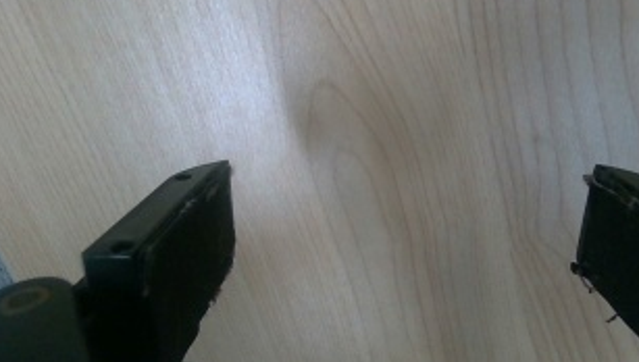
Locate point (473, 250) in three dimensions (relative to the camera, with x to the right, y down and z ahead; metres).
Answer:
(0.052, 0.024, 0.150)

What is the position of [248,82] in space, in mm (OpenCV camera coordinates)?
(-21, -30, 140)

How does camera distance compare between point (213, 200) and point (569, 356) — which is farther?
point (569, 356)

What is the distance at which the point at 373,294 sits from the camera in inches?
6.22

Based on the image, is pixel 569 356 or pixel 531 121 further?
pixel 569 356

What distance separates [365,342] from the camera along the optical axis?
0.164 metres

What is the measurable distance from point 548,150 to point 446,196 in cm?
3.5

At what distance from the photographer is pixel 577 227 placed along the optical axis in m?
0.143

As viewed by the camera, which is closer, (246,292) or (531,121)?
(531,121)

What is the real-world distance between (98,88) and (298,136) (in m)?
0.063

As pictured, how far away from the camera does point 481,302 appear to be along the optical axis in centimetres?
15.5

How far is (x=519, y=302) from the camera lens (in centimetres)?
15.4

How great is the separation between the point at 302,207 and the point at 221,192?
59 mm

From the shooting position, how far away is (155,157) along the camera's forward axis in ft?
0.492

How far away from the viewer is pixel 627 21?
0.403 ft

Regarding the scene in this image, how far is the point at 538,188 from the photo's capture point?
0.462ft

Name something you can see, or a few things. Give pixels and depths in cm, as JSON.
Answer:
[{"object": "table", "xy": [421, 75], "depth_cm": 13.4}]

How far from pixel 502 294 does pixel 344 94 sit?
88 mm
